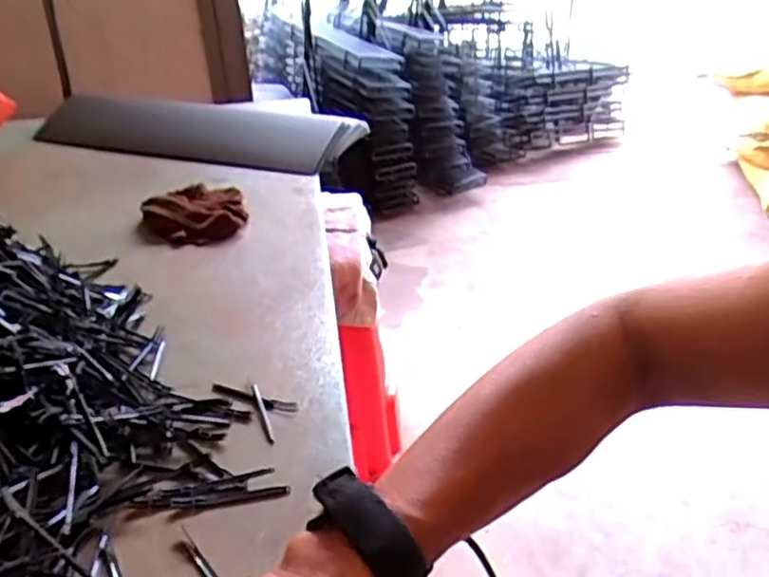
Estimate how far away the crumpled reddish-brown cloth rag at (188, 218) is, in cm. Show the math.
Edge pixels: (143, 226), (244, 206)
True span: about 14.5 cm
Apparent span = sqrt((244 - 143)^2 + (226 - 206)^2) = 103 px
Focal length: about 680 px
Distance from the camera = focal length * true span / apparent span = 680 * 14.5 / 103 = 95.7 cm
